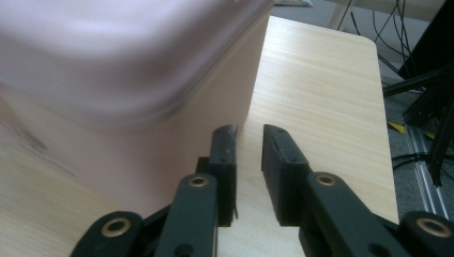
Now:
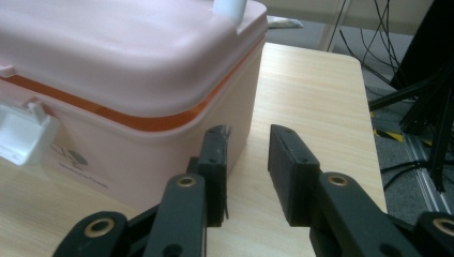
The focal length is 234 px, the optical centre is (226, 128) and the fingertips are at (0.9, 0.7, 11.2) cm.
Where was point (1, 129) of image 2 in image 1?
out of view
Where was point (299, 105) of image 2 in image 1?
[306, 89]
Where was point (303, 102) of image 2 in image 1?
[311, 86]
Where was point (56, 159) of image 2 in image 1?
[13, 138]
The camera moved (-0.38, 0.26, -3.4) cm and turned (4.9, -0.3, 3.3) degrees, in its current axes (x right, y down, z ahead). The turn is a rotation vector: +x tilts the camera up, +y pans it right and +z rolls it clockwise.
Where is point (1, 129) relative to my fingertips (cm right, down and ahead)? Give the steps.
Same point in image 1: out of view, so can't triangulate
Depth ~ 13.7 cm
Right of the camera = (x - centre x) * depth / focal length = (1 - 226) * 13.7 / 234 = -13.2 cm
Down from the camera = (y - centre y) * depth / focal length = (129 - 128) * 13.7 / 234 = 0.1 cm
From the fingertips = (right, down, depth) - fingertips = (-13.2, 0.1, 13.7) - (0.9, 0.7, 11.2) = (-14.1, -0.6, 2.5) cm
Between the fingers? no
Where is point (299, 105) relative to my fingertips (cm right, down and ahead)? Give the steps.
Same point in image 1: (306, 89)
Lens distortion: small
Corrected for the turn = (306, 89) rotated by (-4.9, 0.3, -3.3) degrees = (305, 105)
Parallax in x = 305 - 299 = 6 px, too small to triangulate
Depth ~ 33.4 cm
Right of the camera = (x - centre x) * depth / focal length = (299 - 226) * 33.4 / 234 = 10.4 cm
Down from the camera = (y - centre y) * depth / focal length = (105 - 128) * 33.4 / 234 = -3.3 cm
From the fingertips = (right, down, depth) - fingertips = (10.4, -3.3, 33.4) - (0.9, 0.7, 11.2) = (9.5, -4.0, 22.2) cm
Between the fingers? no
